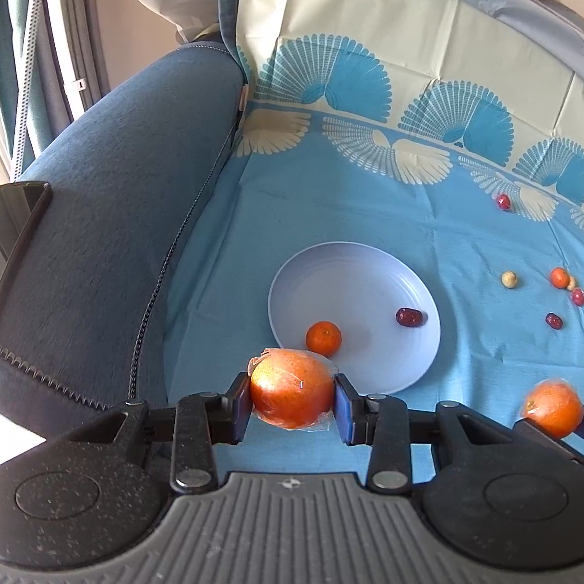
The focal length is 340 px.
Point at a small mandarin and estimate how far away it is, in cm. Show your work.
Position in the image: (324, 337)
Edges: (307, 330), (340, 346)
Span in pixels = sqrt((340 - 307)^2 + (346 - 330)^2) = 37 px
Real span ≈ 3.7 cm
Distance from the camera = focal length * real span / span in pixels = 340 * 3.7 / 37 = 34.0 cm
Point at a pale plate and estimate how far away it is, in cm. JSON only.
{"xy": [361, 278], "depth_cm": 40.7}
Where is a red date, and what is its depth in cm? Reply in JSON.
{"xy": [408, 317], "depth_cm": 37.1}
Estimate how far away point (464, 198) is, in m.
0.54
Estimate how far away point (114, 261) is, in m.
0.25
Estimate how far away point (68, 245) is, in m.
0.22
